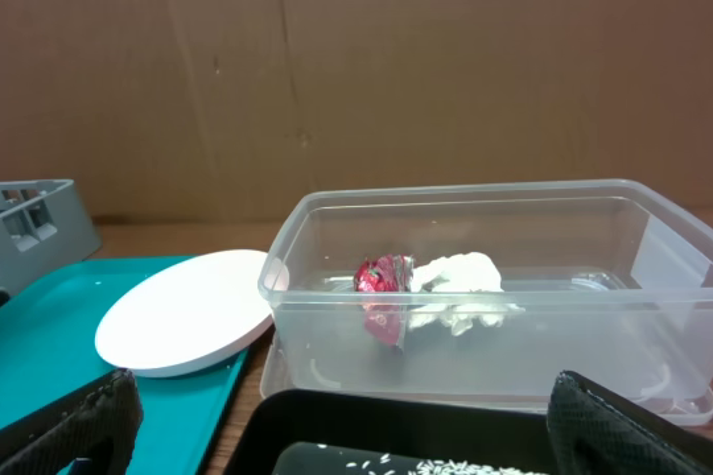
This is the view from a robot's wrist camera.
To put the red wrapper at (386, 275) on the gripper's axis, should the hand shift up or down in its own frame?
down
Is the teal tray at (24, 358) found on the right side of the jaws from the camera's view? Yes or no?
No
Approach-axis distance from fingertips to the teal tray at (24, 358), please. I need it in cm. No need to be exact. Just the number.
25
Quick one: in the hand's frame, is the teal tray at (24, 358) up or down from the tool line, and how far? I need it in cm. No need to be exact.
21 down
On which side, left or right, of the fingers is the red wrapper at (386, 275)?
right
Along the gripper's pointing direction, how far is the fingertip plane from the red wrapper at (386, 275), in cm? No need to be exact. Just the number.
28
